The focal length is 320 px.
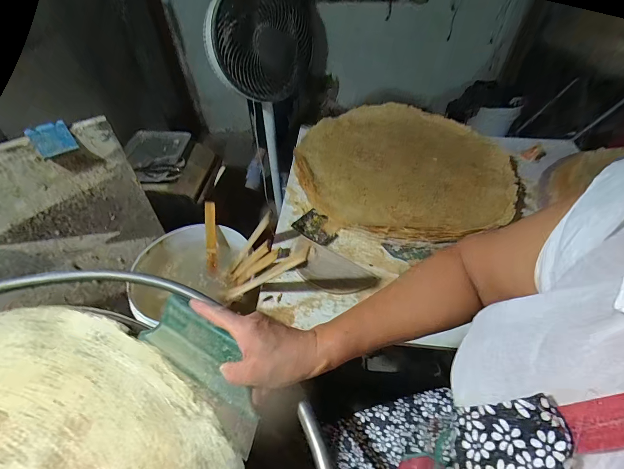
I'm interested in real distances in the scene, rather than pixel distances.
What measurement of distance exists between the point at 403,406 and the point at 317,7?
2.39m

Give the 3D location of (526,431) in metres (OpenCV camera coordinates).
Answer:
(0.132, 0.121, 0.195)

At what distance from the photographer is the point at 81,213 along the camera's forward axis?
72.2cm

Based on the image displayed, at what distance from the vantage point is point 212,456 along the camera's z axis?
351 mm

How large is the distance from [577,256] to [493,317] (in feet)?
0.22

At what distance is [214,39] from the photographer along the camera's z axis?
78.7cm

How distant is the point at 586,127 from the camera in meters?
1.77

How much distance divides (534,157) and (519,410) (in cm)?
106.3

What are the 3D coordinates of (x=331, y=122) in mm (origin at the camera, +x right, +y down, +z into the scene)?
(68, -386, 1095)

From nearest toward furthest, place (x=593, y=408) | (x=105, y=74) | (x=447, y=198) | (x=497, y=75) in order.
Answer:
(x=593, y=408) → (x=447, y=198) → (x=105, y=74) → (x=497, y=75)

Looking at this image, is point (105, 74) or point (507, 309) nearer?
point (507, 309)

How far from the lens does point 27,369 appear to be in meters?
0.41

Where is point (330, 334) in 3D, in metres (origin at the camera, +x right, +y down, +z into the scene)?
(0.020, 0.107, 0.339)

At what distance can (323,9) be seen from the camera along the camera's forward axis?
205.0 centimetres

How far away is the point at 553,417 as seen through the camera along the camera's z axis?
0.601ft

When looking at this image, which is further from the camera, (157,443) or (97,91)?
(97,91)

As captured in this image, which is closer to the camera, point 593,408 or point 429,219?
point 593,408

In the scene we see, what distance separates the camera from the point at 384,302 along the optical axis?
0.36 metres

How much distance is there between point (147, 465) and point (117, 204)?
1.992 feet

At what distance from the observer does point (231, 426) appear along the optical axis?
0.36m

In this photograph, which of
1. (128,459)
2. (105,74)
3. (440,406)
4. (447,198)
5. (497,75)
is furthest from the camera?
(497,75)

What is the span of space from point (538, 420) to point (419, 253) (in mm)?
591

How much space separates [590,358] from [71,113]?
183.6 centimetres
